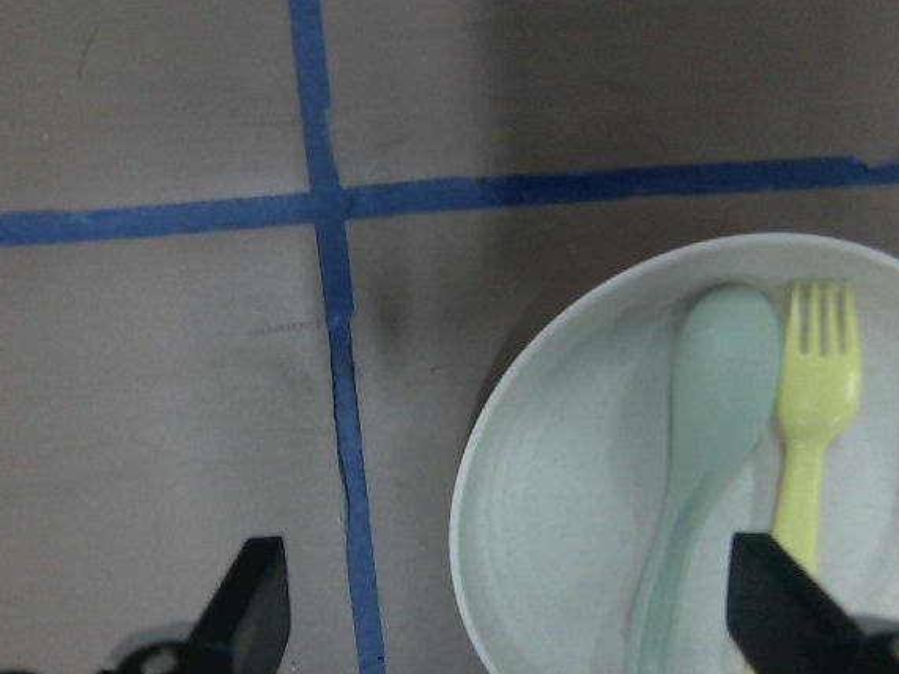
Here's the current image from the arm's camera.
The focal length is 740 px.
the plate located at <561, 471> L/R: right
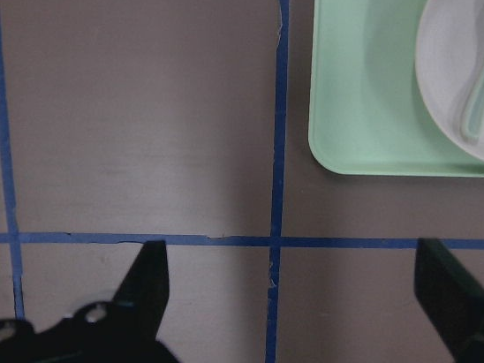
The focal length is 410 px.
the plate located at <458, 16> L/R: right
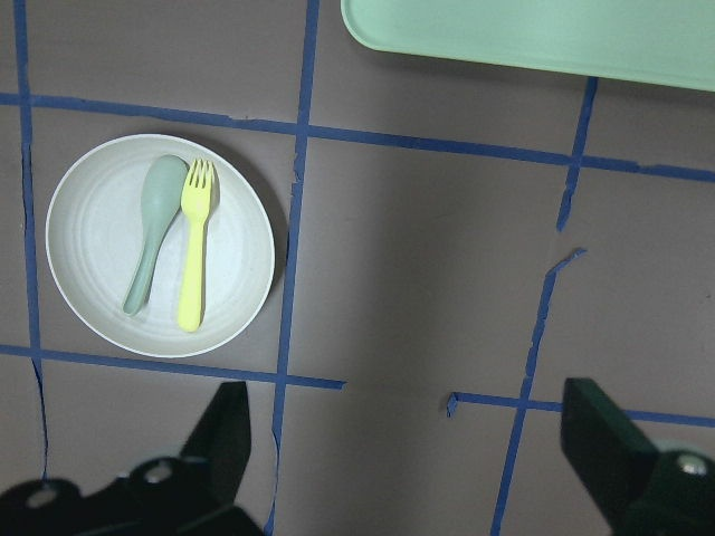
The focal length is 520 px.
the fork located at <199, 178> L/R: left
